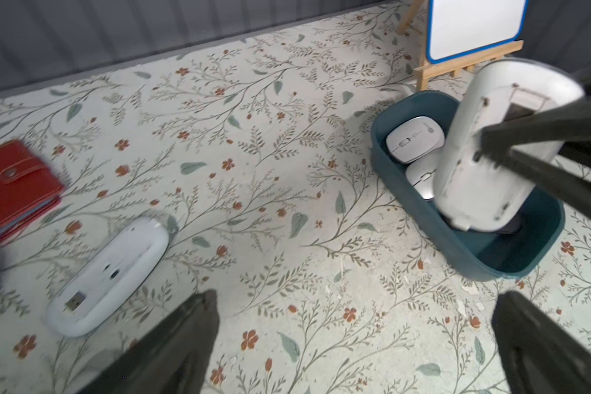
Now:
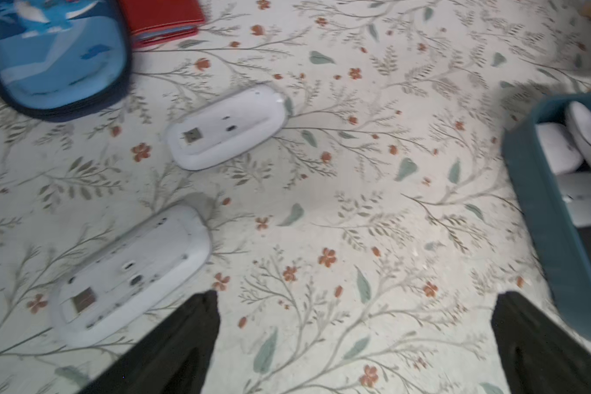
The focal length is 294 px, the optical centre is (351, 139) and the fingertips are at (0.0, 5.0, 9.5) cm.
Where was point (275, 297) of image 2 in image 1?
out of view
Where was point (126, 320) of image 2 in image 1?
out of view
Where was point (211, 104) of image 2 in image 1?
[89, 261]
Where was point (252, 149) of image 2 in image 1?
[145, 280]
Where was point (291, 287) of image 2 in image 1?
[223, 387]
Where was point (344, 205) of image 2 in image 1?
[251, 283]
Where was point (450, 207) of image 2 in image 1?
[345, 235]
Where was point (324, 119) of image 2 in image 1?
[210, 218]
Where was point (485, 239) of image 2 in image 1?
[382, 245]
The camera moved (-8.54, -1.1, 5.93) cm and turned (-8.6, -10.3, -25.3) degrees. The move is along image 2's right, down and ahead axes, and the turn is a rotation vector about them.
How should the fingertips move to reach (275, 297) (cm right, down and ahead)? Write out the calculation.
In image 1: out of view, so can't triangulate
Depth ≈ 25.4 cm
Right of the camera ≈ -6.6 cm
Down from the camera ≈ 12.8 cm
Offset = (right, down, depth) − fingertips = (-6.6, 12.8, 25.4) − (0.0, 5.0, 9.5) = (-6.6, 7.8, 15.9) cm
Would closing now pinch that exact spot? no
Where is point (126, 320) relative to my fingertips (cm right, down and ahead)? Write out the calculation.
In image 1: out of view, so can't triangulate
Depth ≈ 21.5 cm
Right of the camera ≈ -16.5 cm
Down from the camera ≈ 12.4 cm
Offset = (right, down, depth) − fingertips = (-16.5, 12.4, 21.5) − (0.0, 5.0, 9.5) = (-16.5, 7.4, 12.0) cm
Would closing now pinch that exact spot? no
